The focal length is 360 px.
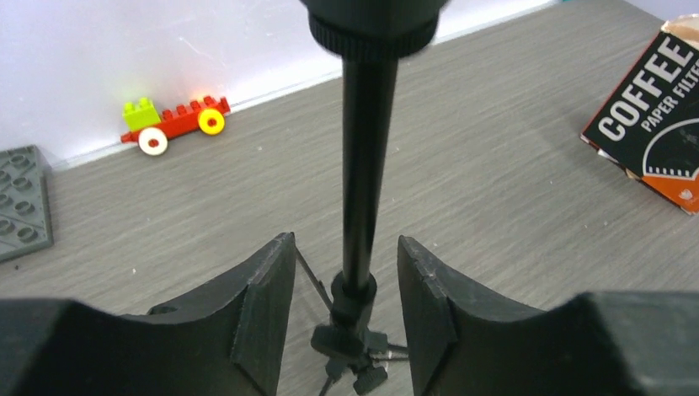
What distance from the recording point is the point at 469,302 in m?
0.080

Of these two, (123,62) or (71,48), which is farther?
(123,62)

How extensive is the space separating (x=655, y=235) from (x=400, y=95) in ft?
1.018

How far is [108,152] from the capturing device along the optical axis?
1.318ft

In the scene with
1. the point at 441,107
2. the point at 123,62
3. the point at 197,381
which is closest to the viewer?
the point at 197,381

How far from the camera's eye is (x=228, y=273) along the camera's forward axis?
103mm

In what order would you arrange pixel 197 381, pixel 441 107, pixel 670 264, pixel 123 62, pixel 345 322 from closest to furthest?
pixel 197 381 < pixel 345 322 < pixel 670 264 < pixel 123 62 < pixel 441 107

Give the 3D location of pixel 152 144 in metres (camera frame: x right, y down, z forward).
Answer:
(-0.213, -0.058, 0.392)

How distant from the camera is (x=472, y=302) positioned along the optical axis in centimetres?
8.0

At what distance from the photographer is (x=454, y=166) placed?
398 mm

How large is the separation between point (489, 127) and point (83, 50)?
1.427ft

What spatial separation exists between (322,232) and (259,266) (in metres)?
0.240

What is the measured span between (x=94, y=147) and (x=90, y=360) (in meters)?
0.460

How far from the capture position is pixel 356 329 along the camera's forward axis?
5.78 inches

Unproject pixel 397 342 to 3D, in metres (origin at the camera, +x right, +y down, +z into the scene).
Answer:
(0.039, 0.115, 0.288)

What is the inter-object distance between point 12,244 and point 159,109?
0.193 meters

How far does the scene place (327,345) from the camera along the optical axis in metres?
0.143

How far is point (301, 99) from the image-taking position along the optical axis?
0.459 meters

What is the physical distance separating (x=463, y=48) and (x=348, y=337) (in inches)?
19.80

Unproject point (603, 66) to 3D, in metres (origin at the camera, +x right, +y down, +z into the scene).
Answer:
(0.361, -0.186, 0.511)

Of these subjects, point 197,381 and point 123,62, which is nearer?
point 197,381

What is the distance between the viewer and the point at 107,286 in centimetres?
31.1

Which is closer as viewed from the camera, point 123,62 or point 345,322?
point 345,322
